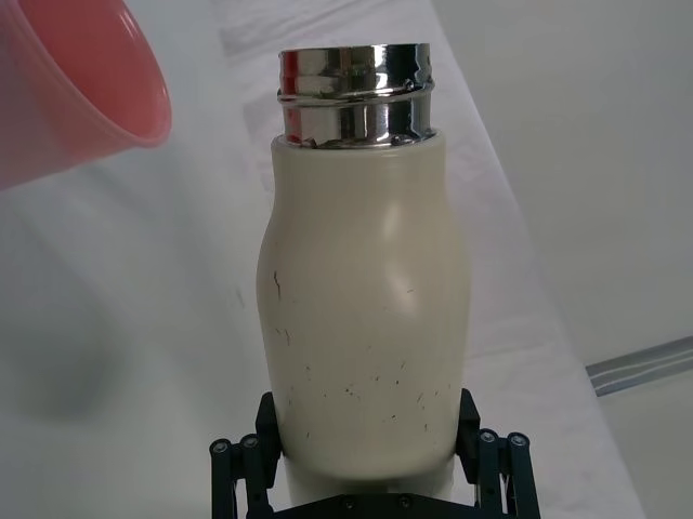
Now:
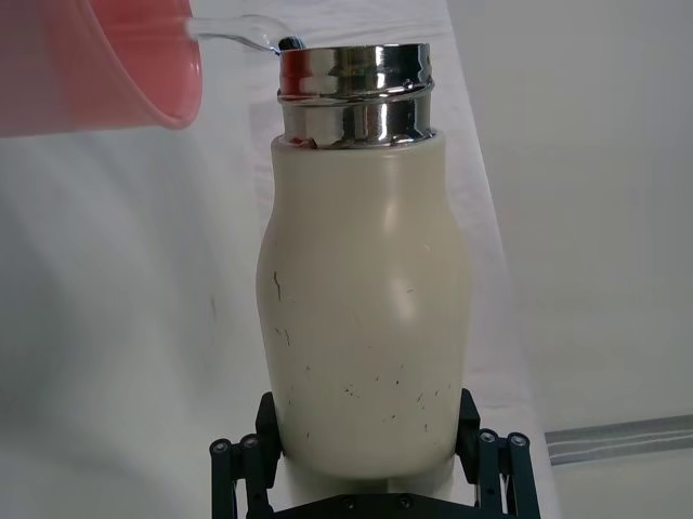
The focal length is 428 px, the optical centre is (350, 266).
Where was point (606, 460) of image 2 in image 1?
[656, 381]
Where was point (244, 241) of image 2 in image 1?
[259, 234]
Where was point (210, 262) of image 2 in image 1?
[229, 257]
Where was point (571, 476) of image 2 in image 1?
[622, 403]
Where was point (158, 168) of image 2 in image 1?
[164, 182]
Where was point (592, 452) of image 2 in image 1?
[641, 376]
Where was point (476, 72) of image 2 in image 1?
[457, 22]
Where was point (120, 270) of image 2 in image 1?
[147, 277]
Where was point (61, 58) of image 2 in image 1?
[50, 114]
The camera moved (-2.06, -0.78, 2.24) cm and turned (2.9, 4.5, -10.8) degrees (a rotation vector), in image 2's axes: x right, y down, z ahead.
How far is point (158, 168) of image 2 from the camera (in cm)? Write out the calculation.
In image 1: (164, 182)
Lens distortion: small
With the camera's turn undone = (164, 182) rotated by (-2.9, -4.5, 10.8) degrees = (143, 164)
Disparity in x = 143 - 158 = -15 px
Pixels from centre = 143 - 350 = -207 px
Depth = (focal length * move right - pixels from centre * move ahead) / disparity = (428 * (-2.06) - (-207) * 2.24) / (-15) = (-881.68 - (-463.68)) / (-15) = -418 / (-15) = 27.9 cm
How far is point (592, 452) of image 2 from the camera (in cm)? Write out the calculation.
In image 1: (641, 376)
Lens distortion: small
With the camera's turn undone = (641, 376) rotated by (-2.9, -4.5, 10.8) degrees = (572, 442)
Disparity in x = 572 - 592 = -20 px
Pixels from centre = 572 - 350 = 222 px
Depth = (focal length * move right - pixels from centre * move ahead) / disparity = (428 * (-2.06) - 222 * 2.24) / (-20) = (-881.68 - 497.28) / (-20) = -1378.96 / (-20) = 68.9 cm
